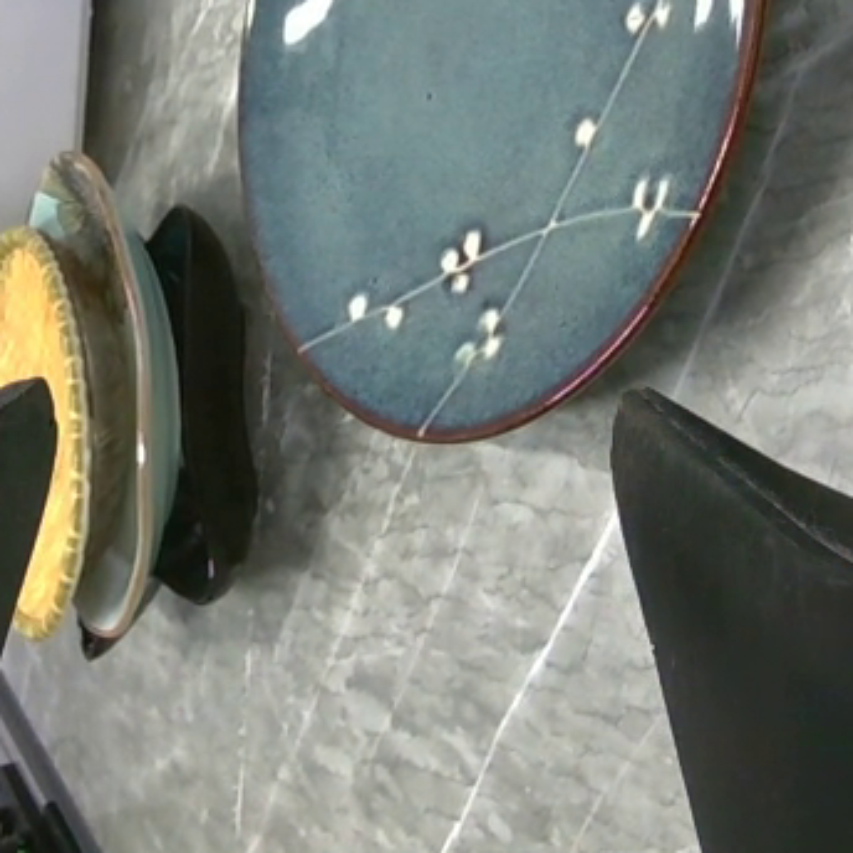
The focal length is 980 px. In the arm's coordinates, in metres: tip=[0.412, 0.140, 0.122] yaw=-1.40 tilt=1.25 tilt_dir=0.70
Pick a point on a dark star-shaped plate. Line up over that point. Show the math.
Dark star-shaped plate: at (207, 415)
Spot straight below the gripper: (767, 395)
Offset right in the image ≈ -0.222 m
Offset up in the image ≈ -0.012 m
Image right, in the arm's axes = (cos(yaw), sin(yaw)) = (cos(-1.40), sin(-1.40)) = (0.170, -0.985)
Image up, in the arm's axes = (-sin(yaw), cos(yaw)) = (0.985, 0.170)
Move = offset right · image right + offset up · image up = -0.222 · (0.170, -0.985) + (-0.012) · (0.985, 0.170) = (-0.050, 0.217) m
Target = tip + move = (0.412, 0.140) + (-0.050, 0.217) = (0.362, 0.357) m
Distance to move = √((-0.050)² + 0.217²) = 0.223 m
Already lined up (within 0.02 m)? 0.223 ≥ 0.02, so no
